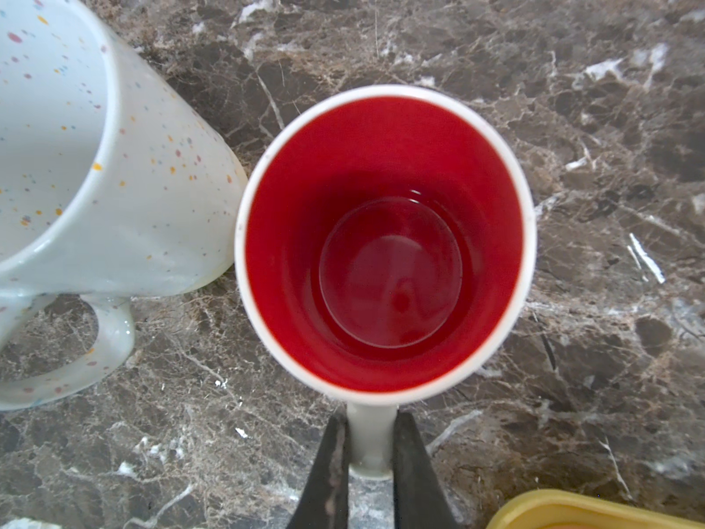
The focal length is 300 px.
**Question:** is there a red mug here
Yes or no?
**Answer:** yes

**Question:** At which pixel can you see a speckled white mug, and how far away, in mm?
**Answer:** (146, 184), 99 millimetres

